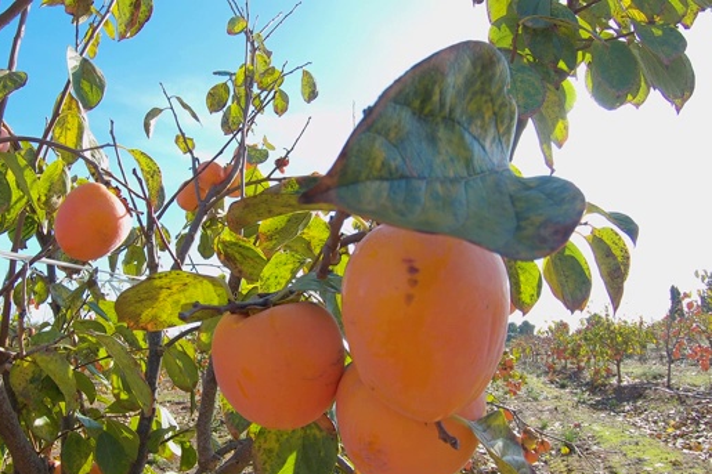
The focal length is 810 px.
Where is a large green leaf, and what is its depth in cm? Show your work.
Location: (451, 160)
Edges: (365, 116), (575, 224)
Span in pixels = √((575 − 365)² + (224 − 116)²) = 236 px
Physical span ≈ 8.9 cm
Depth = focal length × physical span / span in pixels = 810 × 8.9 / 236 = 30.5 cm
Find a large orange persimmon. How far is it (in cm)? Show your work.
Location: (425, 318)
Edges: (403, 230), (448, 415)
Span in pixels = √((448 − 403)² + (415 − 230)²) = 190 px
Physical span ≈ 9.6 cm
Depth = focal length × physical span / span in pixels = 810 × 9.6 / 190 = 40.9 cm
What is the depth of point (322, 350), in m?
0.502
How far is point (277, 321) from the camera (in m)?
0.499
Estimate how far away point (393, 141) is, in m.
0.299
